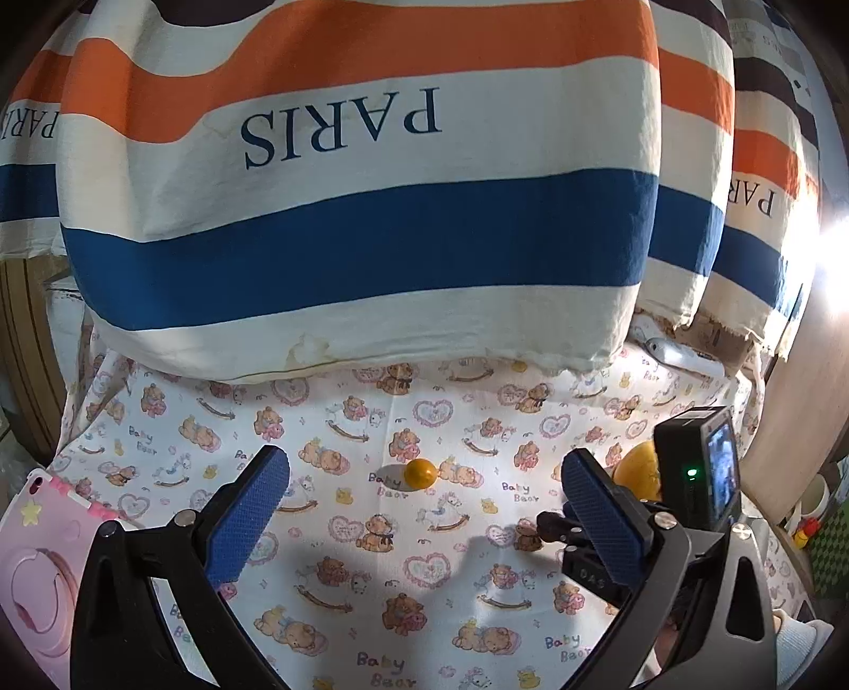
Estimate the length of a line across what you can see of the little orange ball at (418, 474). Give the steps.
Physical size: about 2.9 cm
Edge pixels: (407, 484), (432, 463)
Size in the image = sqrt((432 - 407)^2 + (484 - 463)^2) = 33 px
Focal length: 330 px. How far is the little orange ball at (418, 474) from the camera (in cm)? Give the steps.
Distance = focal length * physical size / size in the image = 330 * 2.9 / 33 = 29.0 cm
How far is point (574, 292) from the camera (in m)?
0.159
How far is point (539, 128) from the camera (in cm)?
14.6
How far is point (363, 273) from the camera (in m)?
0.186
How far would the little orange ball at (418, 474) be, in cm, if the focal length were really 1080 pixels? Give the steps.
Distance = focal length * physical size / size in the image = 1080 * 2.9 / 33 = 94.9 cm
